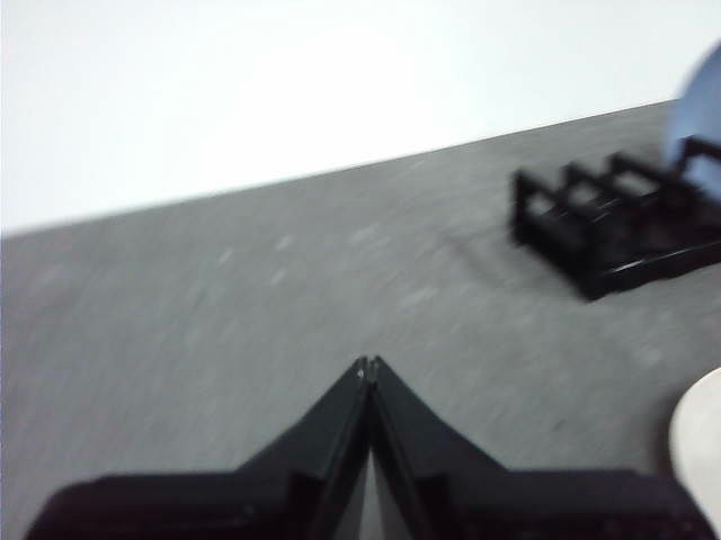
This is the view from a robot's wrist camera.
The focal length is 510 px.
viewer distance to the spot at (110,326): 18.2 in
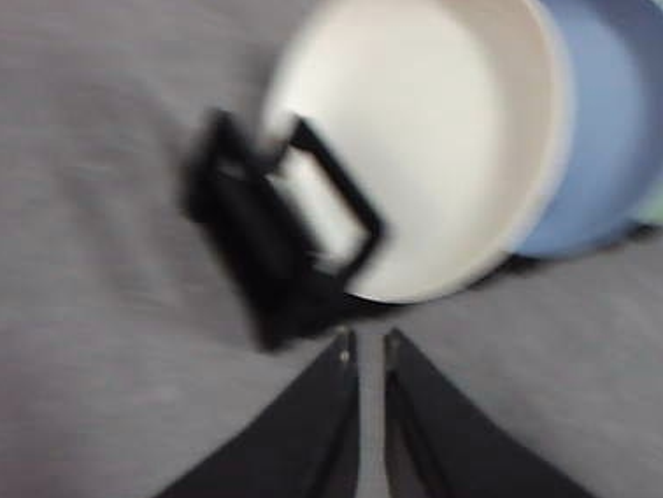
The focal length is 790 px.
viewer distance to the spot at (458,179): 17.9 in
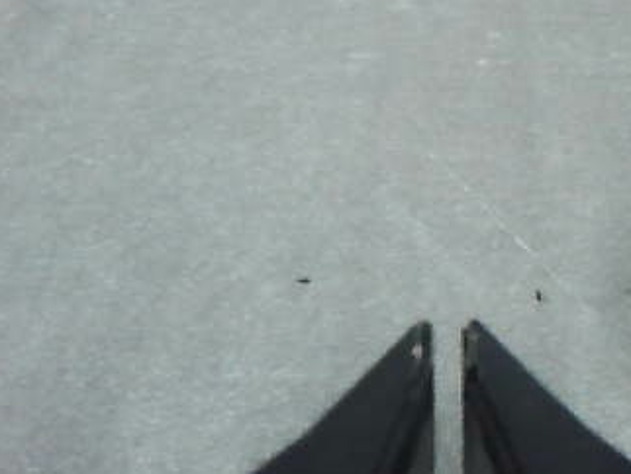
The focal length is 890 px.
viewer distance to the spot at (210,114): 13.8 in
